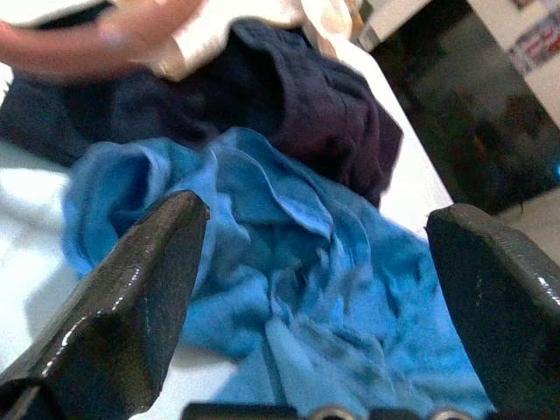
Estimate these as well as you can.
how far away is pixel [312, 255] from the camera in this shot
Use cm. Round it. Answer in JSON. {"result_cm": 21}
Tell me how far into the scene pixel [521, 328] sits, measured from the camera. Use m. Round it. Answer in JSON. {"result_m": 0.06}
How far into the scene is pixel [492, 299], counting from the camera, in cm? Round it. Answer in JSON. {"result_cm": 7}
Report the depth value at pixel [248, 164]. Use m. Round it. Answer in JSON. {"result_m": 0.18}
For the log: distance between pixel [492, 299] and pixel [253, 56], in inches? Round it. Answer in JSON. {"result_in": 8}
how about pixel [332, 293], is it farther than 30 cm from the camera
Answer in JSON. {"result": false}
